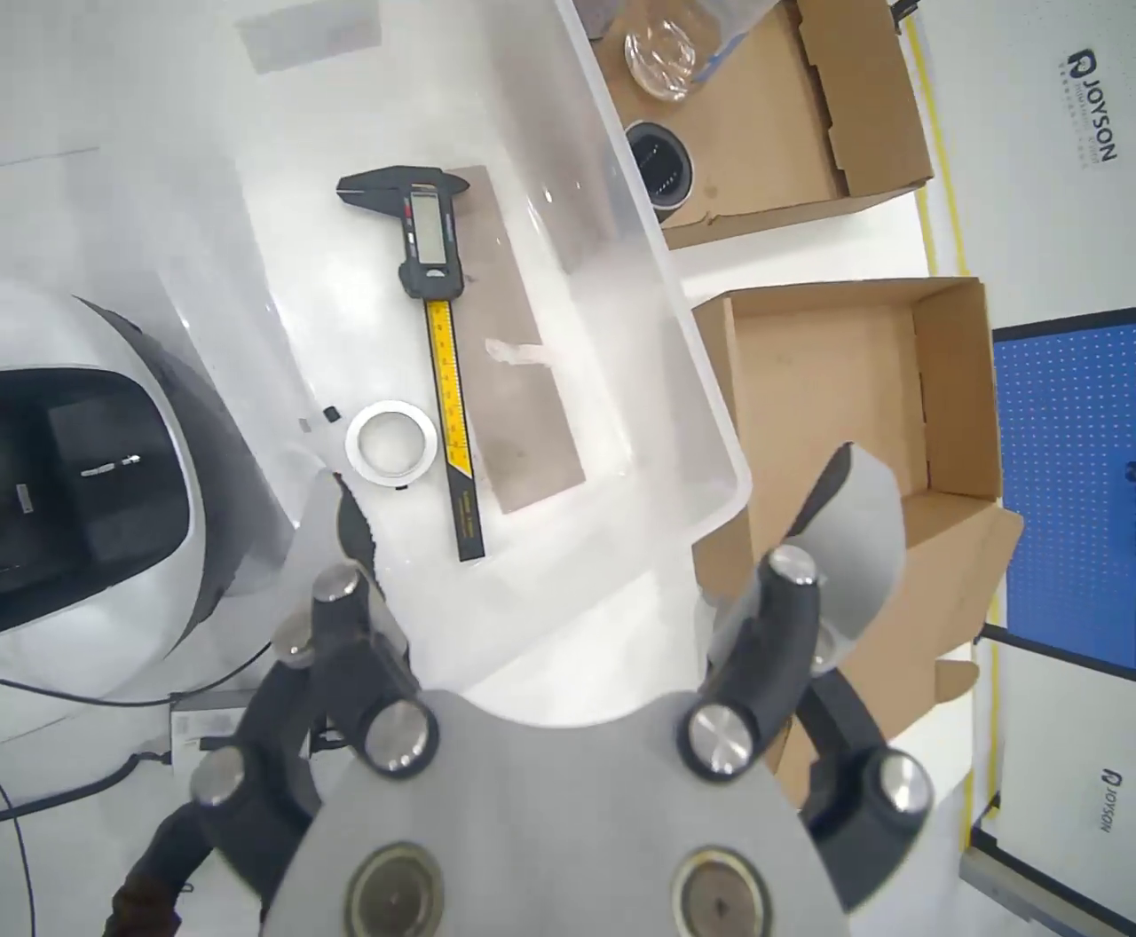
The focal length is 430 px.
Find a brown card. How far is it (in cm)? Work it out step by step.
Location: (515, 411)
Edge pixels: (458, 348), (536, 323)
Span in pixels = √((536 - 458)² + (348 - 323)²) = 82 px
True span ≈ 5.4 cm
Depth = focal length × true span / span in pixels = 430 × 5.4 / 82 = 28.3 cm
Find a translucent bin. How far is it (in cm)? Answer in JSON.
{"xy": [238, 112], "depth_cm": 20.4}
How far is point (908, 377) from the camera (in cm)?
42.4
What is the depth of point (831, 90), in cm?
34.8
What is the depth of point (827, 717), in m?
0.07
